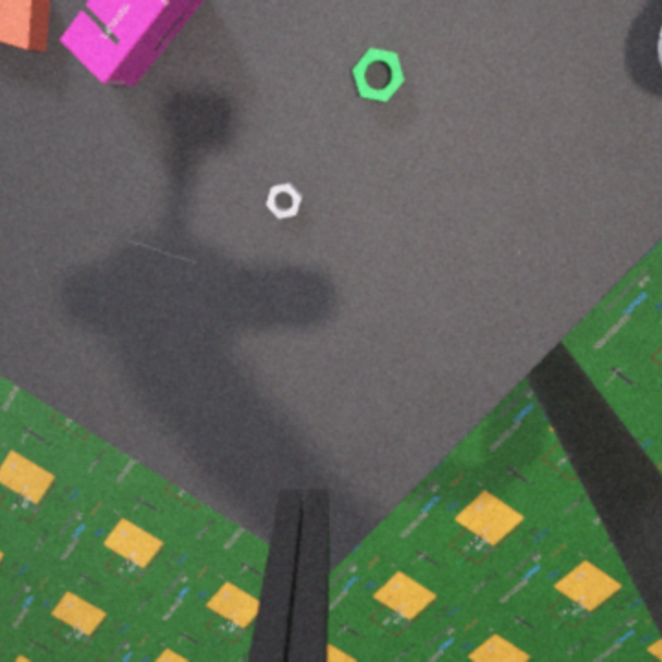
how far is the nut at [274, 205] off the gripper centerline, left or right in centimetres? 3.2 centimeters to the left
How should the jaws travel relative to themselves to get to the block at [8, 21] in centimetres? 18.2 centimeters to the left, 17.1 centimeters up, 23.6 centimeters forward
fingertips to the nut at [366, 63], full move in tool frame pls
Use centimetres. 2.4 centimeters to the right, 14.7 centimeters up, 23.1 centimeters forward
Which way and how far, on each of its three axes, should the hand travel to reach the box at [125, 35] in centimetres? 10.5 centimeters to the left, 15.7 centimeters up, 20.7 centimeters forward
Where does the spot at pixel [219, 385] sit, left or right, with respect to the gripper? left
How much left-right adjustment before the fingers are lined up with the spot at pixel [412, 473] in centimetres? 6.6 centimeters to the right
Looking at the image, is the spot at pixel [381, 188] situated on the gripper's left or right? right
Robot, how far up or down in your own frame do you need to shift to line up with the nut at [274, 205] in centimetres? 6.7 centimeters up
